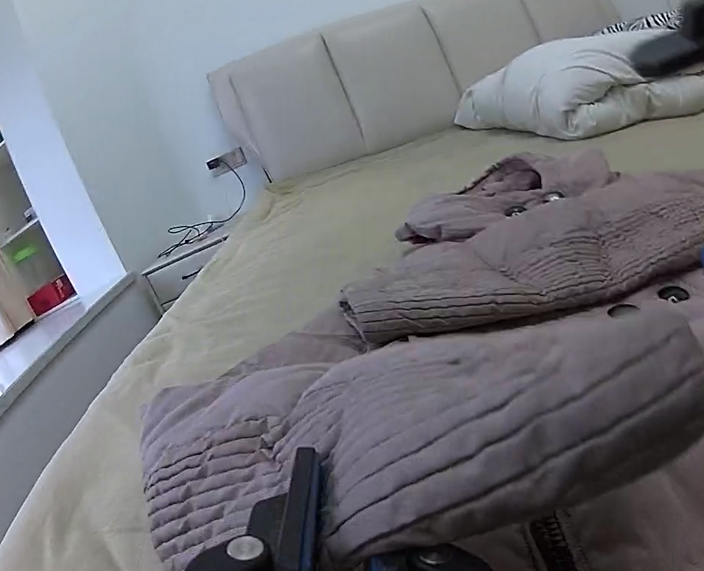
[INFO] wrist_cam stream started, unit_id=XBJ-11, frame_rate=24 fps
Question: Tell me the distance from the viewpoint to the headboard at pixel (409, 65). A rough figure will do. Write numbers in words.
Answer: One hundred seventy-four centimetres

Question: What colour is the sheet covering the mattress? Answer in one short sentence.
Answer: The sheet is pale yellow.

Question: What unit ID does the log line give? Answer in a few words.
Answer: XBJ-11

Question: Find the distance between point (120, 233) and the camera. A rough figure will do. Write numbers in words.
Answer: Two hundred twenty-seven centimetres

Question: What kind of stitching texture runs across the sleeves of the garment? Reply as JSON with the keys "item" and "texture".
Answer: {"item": "jacket sleeves", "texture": "quilted with rows of parallel stitched ridges"}

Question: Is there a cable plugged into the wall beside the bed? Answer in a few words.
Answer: Yes, a dark cable.

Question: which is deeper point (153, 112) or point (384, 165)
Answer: Point (153, 112)

